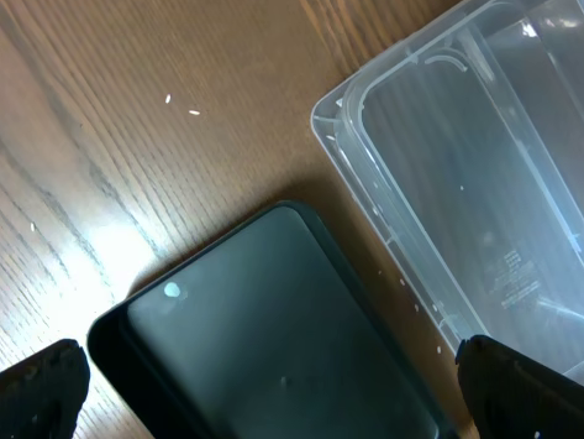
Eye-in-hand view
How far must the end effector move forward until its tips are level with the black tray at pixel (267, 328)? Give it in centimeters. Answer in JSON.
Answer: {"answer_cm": 18.3}
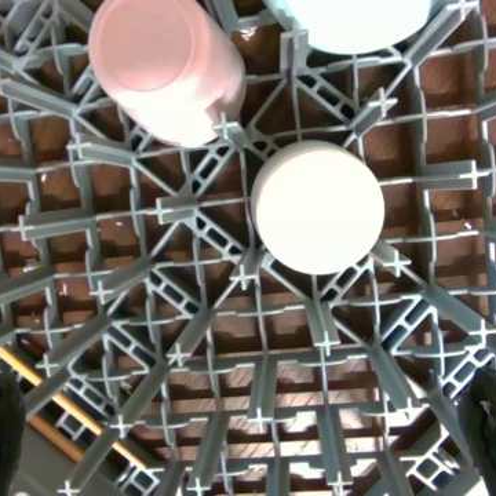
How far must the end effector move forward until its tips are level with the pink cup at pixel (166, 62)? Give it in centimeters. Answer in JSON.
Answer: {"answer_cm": 13.7}
